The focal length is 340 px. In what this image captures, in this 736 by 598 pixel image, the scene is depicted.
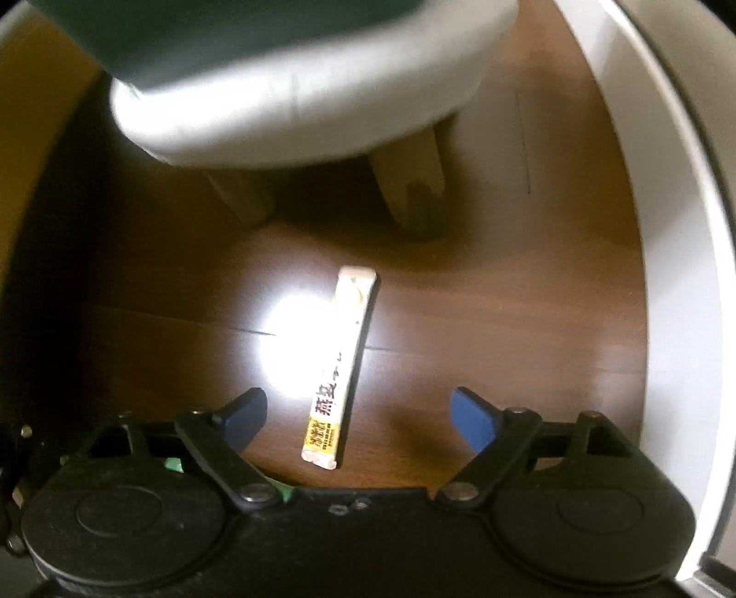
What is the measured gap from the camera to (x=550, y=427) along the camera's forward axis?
80 mm

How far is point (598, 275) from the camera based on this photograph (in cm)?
22.8

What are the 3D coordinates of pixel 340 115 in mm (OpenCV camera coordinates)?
(-10, -79, 120)

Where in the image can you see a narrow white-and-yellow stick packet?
(343, 364)

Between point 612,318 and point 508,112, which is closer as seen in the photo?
point 612,318

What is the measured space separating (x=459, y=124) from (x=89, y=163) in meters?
0.54

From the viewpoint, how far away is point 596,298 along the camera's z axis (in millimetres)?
225

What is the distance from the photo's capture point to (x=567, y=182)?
0.811ft

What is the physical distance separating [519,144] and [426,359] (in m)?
0.21

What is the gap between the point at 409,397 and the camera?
0.24m

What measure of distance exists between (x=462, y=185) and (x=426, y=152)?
0.09 metres

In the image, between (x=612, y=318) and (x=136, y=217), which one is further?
(x=136, y=217)

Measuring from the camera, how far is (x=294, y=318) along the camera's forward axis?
10.71 inches

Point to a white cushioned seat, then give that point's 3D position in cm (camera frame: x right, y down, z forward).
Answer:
(295,106), at (-2.7, -8.0, 11.3)

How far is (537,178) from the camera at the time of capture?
0.25 m

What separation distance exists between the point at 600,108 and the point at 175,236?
0.48 meters

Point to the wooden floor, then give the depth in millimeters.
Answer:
(506, 322), 238 millimeters

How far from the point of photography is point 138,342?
0.990 feet

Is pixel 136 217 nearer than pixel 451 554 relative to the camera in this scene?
No

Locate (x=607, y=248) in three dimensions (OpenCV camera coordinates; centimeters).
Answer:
(20.1, -5.3, 23.0)
